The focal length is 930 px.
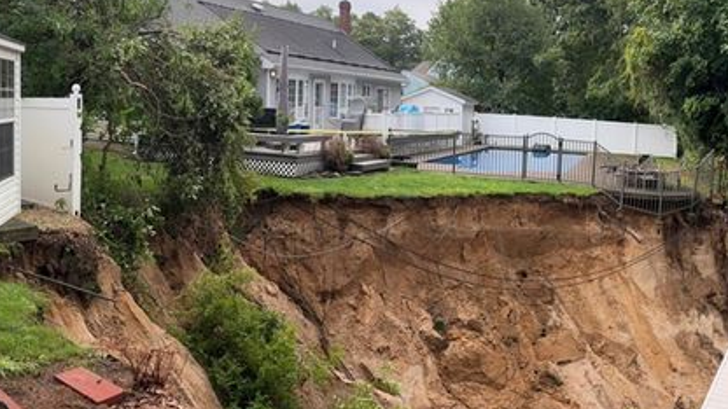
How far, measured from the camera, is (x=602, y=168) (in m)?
20.9

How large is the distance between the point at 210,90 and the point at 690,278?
12.0m

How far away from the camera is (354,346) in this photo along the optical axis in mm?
17537

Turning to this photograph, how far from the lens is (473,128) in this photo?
35.7 m

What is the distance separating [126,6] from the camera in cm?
1670

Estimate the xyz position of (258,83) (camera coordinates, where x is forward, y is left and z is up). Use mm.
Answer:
(29418, 3287, 3782)

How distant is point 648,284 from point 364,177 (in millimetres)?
6775

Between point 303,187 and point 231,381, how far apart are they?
7.09 m

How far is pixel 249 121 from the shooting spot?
53.2ft

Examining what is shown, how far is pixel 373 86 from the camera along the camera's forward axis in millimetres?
39375

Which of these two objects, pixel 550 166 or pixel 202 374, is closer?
pixel 202 374

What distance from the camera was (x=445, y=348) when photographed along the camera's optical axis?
733 inches

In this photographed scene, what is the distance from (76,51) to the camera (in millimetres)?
15230

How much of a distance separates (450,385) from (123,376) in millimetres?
10008

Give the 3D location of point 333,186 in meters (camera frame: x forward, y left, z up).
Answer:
(18.82, 0.61, 0.36)

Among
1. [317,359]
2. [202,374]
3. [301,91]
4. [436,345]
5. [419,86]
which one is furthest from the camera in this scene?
[419,86]

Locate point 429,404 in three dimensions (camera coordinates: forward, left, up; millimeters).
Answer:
(17047, -1215, -3704)

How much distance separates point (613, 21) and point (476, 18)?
715cm

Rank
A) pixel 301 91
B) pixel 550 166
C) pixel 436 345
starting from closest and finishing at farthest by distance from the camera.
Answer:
pixel 436 345 → pixel 550 166 → pixel 301 91

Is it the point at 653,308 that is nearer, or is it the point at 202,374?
the point at 202,374

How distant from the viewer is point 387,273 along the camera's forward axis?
18.8 meters

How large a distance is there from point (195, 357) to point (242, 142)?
14.9ft

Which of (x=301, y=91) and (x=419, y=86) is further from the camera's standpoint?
(x=419, y=86)
